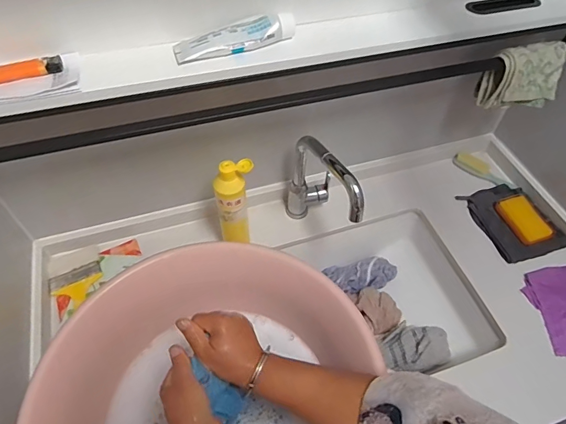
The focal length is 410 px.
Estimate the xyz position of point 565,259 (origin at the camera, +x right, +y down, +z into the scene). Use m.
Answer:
(0.581, 0.098, 0.833)

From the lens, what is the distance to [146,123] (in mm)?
681

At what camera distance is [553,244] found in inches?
31.36

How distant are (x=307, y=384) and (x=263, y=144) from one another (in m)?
0.526

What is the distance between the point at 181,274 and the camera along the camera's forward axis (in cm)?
64.1

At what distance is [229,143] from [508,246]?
2.010 ft

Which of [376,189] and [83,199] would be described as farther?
[376,189]

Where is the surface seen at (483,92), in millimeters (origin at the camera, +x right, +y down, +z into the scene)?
(369, -219, 749)

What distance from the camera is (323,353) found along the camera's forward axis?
0.647 m

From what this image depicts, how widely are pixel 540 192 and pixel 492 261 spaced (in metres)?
0.207

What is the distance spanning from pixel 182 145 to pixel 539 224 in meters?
0.765

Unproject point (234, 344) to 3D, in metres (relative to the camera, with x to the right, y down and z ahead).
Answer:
(-0.060, 0.164, 0.511)

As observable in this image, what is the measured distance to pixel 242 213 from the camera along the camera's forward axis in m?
0.757

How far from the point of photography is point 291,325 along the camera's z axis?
0.666 metres

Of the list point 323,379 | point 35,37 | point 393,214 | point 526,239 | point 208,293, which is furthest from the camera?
point 393,214

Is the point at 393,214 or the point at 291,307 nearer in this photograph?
the point at 291,307

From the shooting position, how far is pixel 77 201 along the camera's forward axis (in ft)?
2.821

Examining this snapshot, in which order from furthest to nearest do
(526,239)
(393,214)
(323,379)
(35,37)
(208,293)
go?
(393,214) → (526,239) → (208,293) → (35,37) → (323,379)

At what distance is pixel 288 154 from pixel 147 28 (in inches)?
14.46

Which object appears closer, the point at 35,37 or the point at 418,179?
the point at 35,37

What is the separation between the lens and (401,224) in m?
0.946

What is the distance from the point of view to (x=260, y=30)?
55.9cm

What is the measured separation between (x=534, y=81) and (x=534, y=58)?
0.153 ft
